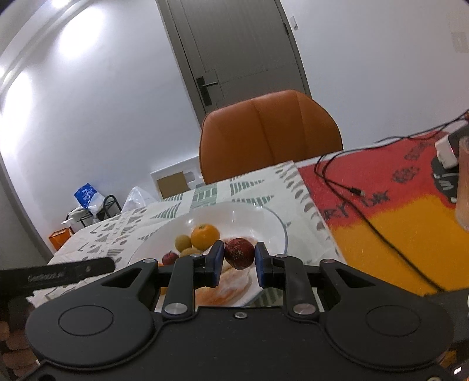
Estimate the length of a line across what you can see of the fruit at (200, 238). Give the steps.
Real size ≈ 3.8 cm
Edge pixels: (192, 245), (215, 227)
Size in pixels = sqrt((215 - 192)^2 + (245 - 227)^2) = 29 px
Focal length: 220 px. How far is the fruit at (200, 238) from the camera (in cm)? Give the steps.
Depth = focal length * real size / size in pixels = 220 * 3.8 / 29 = 28.8 cm
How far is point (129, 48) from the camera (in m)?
1.269
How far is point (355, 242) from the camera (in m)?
0.226
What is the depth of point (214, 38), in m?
1.302
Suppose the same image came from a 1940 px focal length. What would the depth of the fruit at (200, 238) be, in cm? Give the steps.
Depth = focal length * real size / size in pixels = 1940 * 3.8 / 29 = 254.2 cm
